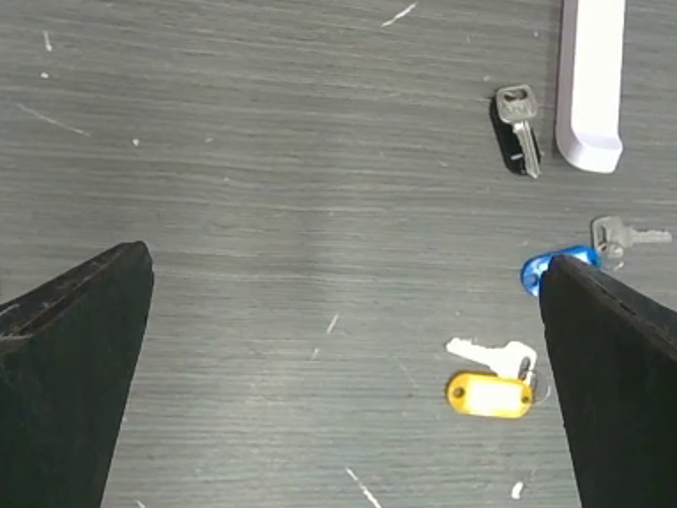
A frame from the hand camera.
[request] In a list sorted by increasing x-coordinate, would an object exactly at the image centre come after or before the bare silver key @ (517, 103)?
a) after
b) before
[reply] b
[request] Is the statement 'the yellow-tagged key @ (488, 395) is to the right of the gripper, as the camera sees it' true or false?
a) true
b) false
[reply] a
